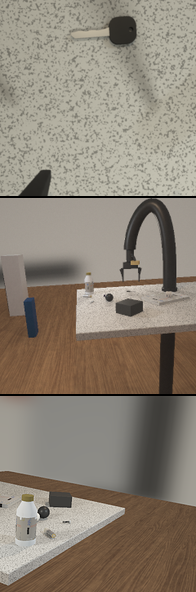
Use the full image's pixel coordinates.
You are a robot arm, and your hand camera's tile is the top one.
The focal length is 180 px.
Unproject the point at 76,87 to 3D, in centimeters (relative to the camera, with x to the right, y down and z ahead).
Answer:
(-1.9, -0.9, 15.6)

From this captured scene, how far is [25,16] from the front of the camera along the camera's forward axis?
0.149 metres

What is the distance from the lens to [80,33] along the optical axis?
152 millimetres

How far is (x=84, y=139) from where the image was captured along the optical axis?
0.159 metres

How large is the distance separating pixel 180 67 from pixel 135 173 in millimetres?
98

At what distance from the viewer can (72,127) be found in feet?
0.516

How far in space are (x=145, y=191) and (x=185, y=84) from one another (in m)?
0.098

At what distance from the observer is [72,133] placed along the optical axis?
15.7 cm

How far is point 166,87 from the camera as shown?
0.164 metres

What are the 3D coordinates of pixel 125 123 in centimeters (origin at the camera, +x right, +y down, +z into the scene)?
(2.3, 2.2, 16.2)

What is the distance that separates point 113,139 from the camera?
16.1 cm

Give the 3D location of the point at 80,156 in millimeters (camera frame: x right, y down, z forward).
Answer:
(-15, 50, 159)

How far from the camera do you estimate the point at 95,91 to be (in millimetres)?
158

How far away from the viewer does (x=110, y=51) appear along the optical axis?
0.518ft
